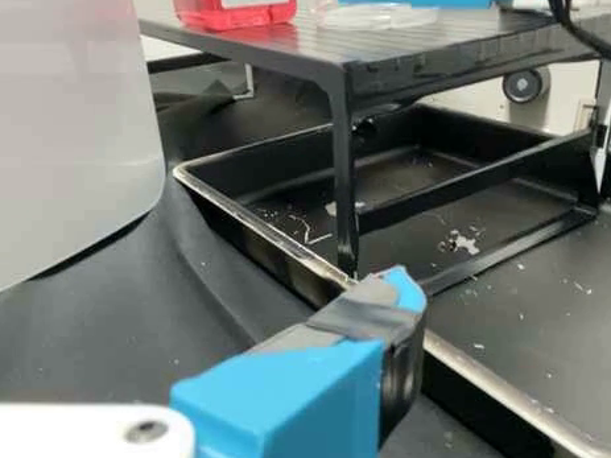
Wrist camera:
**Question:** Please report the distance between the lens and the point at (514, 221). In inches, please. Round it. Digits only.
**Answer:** 18

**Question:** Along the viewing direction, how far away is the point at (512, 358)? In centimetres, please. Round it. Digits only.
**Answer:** 31

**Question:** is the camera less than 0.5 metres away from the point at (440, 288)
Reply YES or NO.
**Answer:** YES.

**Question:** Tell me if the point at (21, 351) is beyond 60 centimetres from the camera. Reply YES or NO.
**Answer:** NO.

